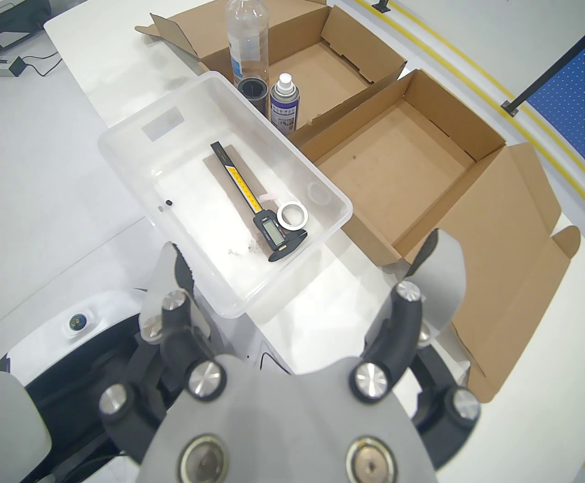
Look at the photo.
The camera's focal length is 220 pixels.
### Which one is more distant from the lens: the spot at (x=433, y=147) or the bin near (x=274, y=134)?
spot at (x=433, y=147)

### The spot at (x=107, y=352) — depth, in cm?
65.0

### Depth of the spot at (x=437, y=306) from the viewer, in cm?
8.1

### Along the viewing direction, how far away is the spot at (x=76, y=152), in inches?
45.0

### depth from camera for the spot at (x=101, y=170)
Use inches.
44.5

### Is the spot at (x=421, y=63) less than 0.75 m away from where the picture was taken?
no

